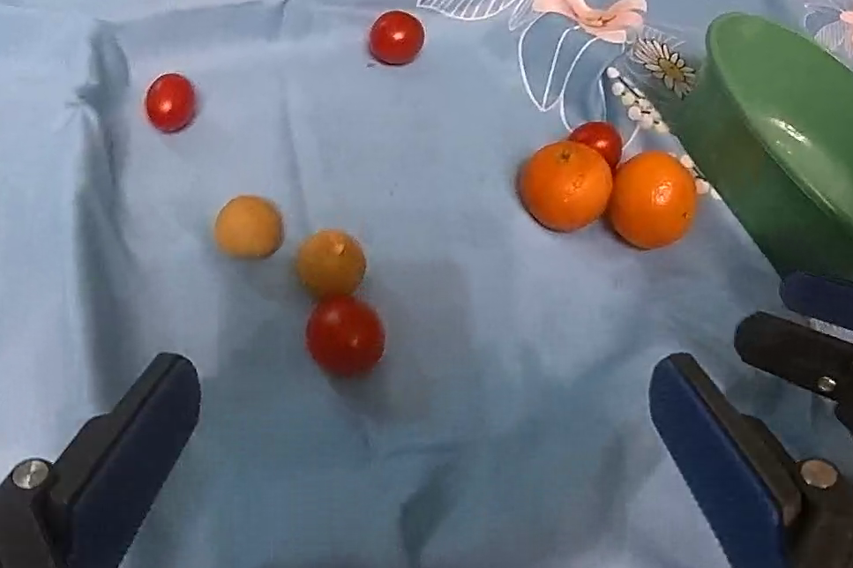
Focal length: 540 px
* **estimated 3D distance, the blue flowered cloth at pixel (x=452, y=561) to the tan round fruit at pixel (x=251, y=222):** 5 inches
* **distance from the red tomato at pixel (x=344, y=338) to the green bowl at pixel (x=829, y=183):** 14 inches
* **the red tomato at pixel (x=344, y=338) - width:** 1 inch
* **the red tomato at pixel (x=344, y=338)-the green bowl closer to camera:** The red tomato
